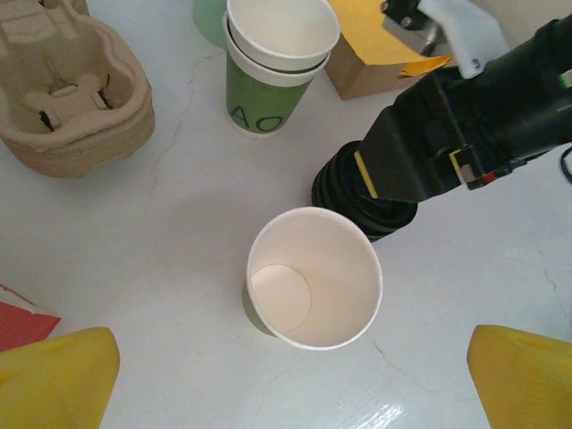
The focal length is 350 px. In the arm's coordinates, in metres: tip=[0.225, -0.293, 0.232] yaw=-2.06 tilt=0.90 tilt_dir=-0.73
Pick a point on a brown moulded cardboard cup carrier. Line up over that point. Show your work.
Brown moulded cardboard cup carrier: pixel (63, 89)
Where the gripper would land: (216, 361)
Gap right in the picture ≈ -0.142 m
Gap up in the picture ≈ 0.199 m
Picture right, in the arm's axes = (cos(yaw), sin(yaw)) = (cos(-2.06), sin(-2.06)) = (-0.470, -0.883)
Picture up, in the arm's axes = (-sin(yaw), cos(yaw)) = (0.883, -0.470)
Move = gap right × picture right + gap up × picture up = -0.142 × (-0.470, -0.883) + 0.199 × (0.883, -0.470) = (0.242, 0.032) m
Goal = tip + move = (0.225, -0.293) + (0.242, 0.032) = (0.467, -0.261) m
Distance to move = √(0.242² + 0.032²) = 0.244 m
Lined up before the move (within 0.02 m)? 0.244 ≥ 0.02, so no
